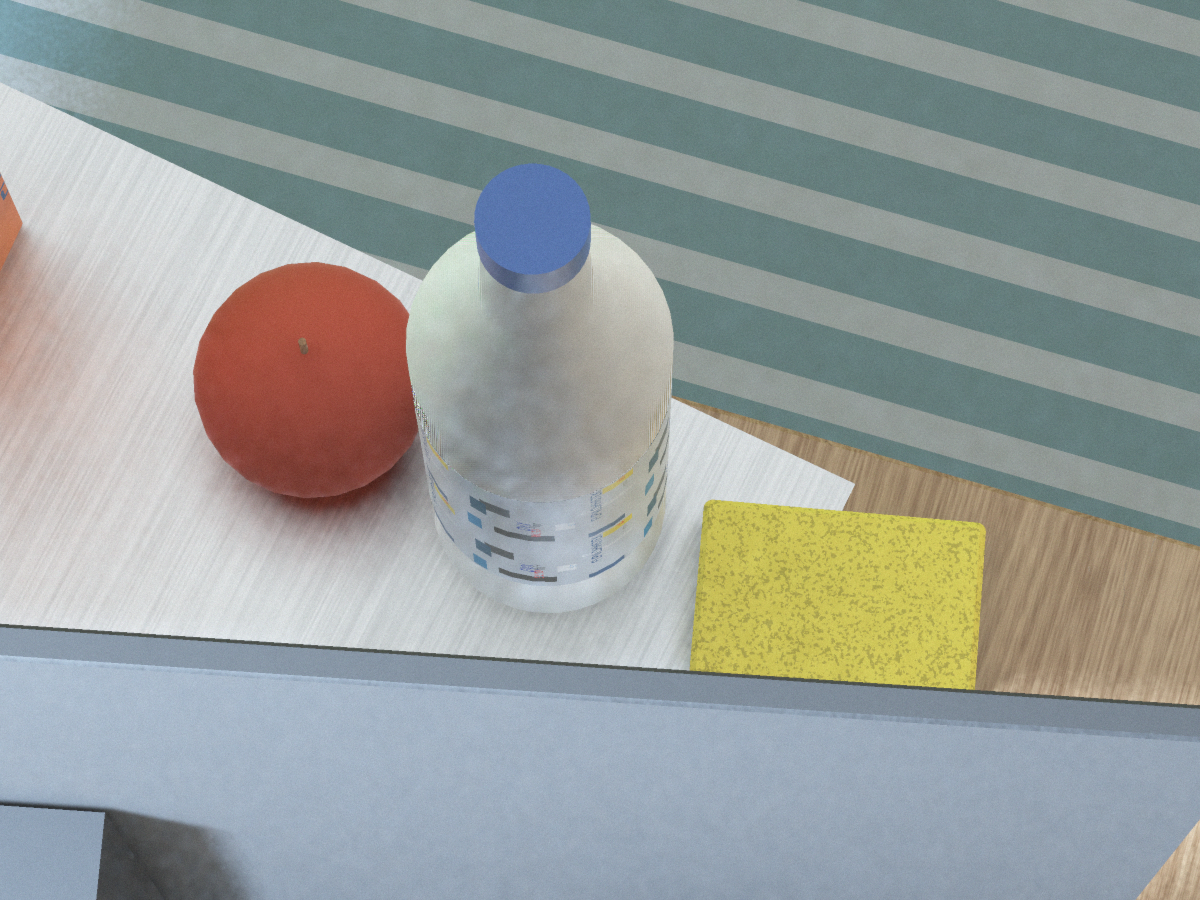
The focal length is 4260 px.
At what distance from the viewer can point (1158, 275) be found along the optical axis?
235.4cm

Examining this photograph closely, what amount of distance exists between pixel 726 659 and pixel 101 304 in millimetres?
241

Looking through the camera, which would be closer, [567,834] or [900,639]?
[567,834]

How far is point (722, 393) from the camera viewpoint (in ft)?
7.670

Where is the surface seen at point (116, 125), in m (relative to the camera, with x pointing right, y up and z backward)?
(-0.270, 0.181, -2.378)

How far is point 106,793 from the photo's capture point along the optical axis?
1.059m

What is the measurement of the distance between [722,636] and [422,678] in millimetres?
456

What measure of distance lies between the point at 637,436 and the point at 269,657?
31.9cm

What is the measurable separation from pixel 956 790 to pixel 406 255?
4.628ft

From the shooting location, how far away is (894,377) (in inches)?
92.12

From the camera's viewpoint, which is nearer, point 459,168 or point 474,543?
point 474,543

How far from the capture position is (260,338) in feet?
4.366

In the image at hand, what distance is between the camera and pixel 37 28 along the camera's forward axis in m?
2.392

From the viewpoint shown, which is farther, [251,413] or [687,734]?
[251,413]

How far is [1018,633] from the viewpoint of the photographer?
1.377 m

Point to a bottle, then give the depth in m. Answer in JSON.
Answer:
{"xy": [543, 397], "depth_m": 1.171}

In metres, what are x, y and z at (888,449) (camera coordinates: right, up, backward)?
(0.158, 0.000, -2.330)

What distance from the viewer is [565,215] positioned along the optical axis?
1.096 metres
